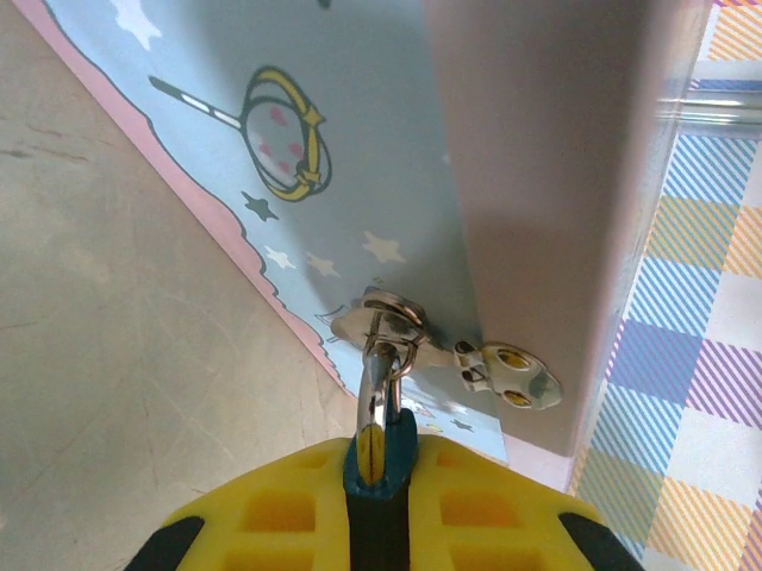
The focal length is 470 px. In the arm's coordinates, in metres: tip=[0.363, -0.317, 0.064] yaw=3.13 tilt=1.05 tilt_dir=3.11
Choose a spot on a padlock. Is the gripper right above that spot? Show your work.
Padlock: at (379, 450)
Spot straight below the gripper: (223, 395)
Offset right in the picture ≈ -0.010 m (as if seen from straight overhead; perspective puts the point's pixel right of the landing spot)
Offset up in the picture ≈ 0.017 m (as if seen from straight overhead; perspective puts the point's pixel below the landing spot)
Picture right, in the arm's axes = (cos(yaw), sin(yaw)) = (cos(3.13), sin(3.13)) = (-1.000, 0.012)
Picture up, in the arm's axes = (-sin(yaw), cos(yaw)) = (-0.012, -1.000)
Move = offset right × picture right + offset up × picture up = -0.010 × (-1.000, 0.012) + 0.017 × (-0.012, -1.000) = (0.010, -0.017) m
New position = tip + move = (0.363, -0.317) + (0.010, -0.017) = (0.373, -0.334) m
Distance to move = √(0.010² + (-0.017)²) = 0.01972 m
Lined up (within 0.02 m)? 0.01972 < 0.02, so yes
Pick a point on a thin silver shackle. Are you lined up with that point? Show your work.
Thin silver shackle: at (376, 394)
Spot straight below the gripper: (223, 395)
Offset right in the picture ≈ -0.005 m (as if seen from straight overhead; perspective puts the point's pixel right of the landing spot)
Offset up in the picture ≈ 0.024 m
Picture right, in the arm's axes = (cos(yaw), sin(yaw)) = (cos(3.13), sin(3.13)) = (-1.000, 0.012)
Picture up, in the arm's axes = (-sin(yaw), cos(yaw)) = (-0.012, -1.000)
Move = offset right × picture right + offset up × picture up = -0.005 × (-1.000, 0.012) + 0.024 × (-0.012, -1.000) = (0.005, -0.024) m
New position = tip + move = (0.363, -0.317) + (0.005, -0.024) = (0.368, -0.341) m
Distance to move = √(0.005² + (-0.024)²) = 0.025 m
Lined up (within 0.02 m)? 0.025 ≥ 0.02, so no
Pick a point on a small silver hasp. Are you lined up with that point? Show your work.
Small silver hasp: at (476, 366)
Spot straight below the gripper: (223, 395)
Offset right in the picture ≈ 0.007 m
Offset up in the picture ≈ 0.025 m
Picture right, in the arm's axes = (cos(yaw), sin(yaw)) = (cos(3.13), sin(3.13)) = (-1.000, 0.012)
Picture up, in the arm's axes = (-sin(yaw), cos(yaw)) = (-0.012, -1.000)
Move = offset right × picture right + offset up × picture up = 0.007 × (-1.000, 0.012) + 0.025 × (-0.012, -1.000) = (-0.007, -0.025) m
New position = tip + move = (0.363, -0.317) + (-0.007, -0.025) = (0.356, -0.342) m
Distance to move = √((-0.007)² + (-0.025)²) = 0.026 m
Lined up (within 0.02 m)? 0.026 ≥ 0.02, so no
